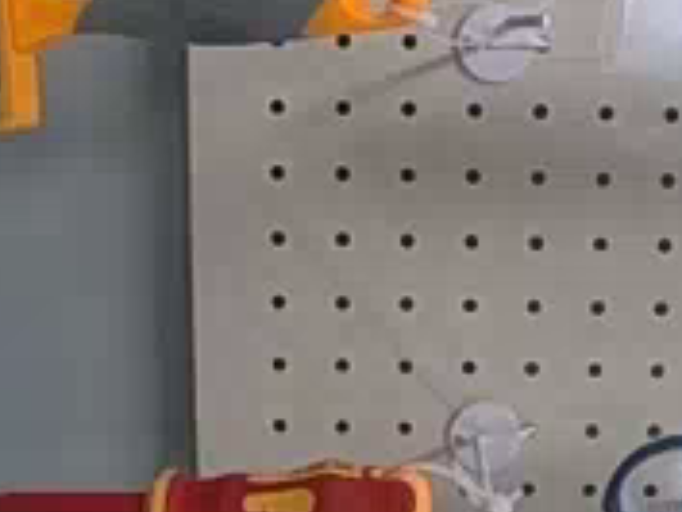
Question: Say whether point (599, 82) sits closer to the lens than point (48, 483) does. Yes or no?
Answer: Yes.

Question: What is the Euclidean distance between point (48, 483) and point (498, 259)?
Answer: 25.6 centimeters.

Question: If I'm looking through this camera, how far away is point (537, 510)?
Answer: 38.1 centimeters.

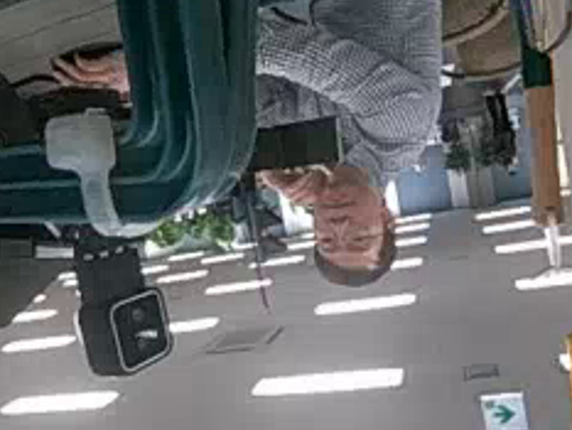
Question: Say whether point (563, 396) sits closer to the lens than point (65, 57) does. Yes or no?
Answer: No.

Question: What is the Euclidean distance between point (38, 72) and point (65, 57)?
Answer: 7.1 centimeters.

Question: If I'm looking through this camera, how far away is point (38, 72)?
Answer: 93.5 centimeters.

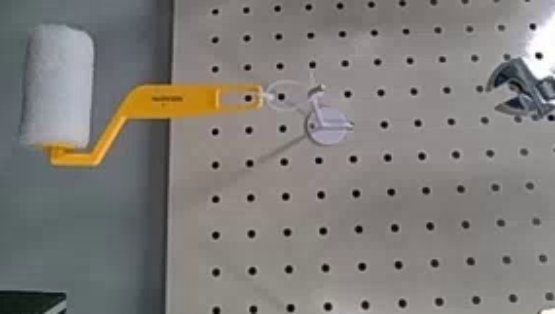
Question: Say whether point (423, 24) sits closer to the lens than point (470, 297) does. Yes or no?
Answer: No.

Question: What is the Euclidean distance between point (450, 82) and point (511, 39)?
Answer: 7.2 centimeters.

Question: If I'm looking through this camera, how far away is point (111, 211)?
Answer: 37.9 centimeters.

